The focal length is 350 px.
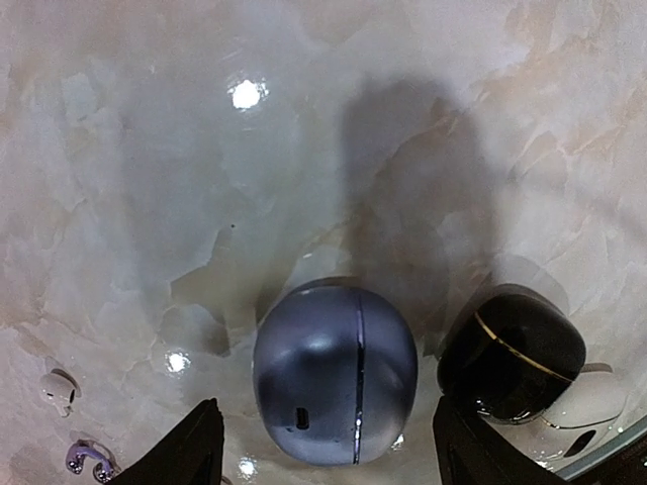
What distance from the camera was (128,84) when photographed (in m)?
0.08

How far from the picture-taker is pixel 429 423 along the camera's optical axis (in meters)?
0.12

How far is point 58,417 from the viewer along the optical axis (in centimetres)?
13.0

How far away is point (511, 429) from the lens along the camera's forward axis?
0.391ft

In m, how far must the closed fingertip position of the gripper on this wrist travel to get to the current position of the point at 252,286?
0.05

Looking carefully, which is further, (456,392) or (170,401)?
(170,401)

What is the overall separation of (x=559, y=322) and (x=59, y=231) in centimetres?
17.3

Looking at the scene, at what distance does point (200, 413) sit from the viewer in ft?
0.27

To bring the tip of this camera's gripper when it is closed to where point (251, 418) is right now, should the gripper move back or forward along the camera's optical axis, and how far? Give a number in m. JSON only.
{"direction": "forward", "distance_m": 0.029}

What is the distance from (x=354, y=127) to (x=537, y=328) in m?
0.08

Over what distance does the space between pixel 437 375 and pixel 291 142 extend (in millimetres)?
86

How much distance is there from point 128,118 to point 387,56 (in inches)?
3.02

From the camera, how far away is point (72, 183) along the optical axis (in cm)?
9.3

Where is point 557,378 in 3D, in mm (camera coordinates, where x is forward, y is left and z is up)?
(89, -76, -45)

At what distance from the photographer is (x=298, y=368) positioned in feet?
0.27

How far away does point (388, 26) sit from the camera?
0.08 m

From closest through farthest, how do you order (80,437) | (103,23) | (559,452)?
1. (103,23)
2. (559,452)
3. (80,437)

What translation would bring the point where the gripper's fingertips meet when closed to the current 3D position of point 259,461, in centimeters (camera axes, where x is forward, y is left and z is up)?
(3.8, 3.1, -4.6)

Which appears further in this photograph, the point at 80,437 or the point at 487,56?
the point at 80,437

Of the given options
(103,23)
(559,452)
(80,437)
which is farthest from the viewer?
(80,437)

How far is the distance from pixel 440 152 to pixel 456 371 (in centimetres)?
6.6

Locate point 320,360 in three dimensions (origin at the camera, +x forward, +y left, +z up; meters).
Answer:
(0.083, 0.001, -0.030)

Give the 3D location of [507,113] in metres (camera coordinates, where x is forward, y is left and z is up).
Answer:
(0.087, -0.054, 0.038)

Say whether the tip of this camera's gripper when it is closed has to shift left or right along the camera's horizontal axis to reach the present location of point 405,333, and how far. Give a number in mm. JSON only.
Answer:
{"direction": "right", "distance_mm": 21}

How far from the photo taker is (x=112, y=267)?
10.2 cm

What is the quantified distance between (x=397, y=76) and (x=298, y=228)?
0.168 ft

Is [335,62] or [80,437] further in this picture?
[80,437]
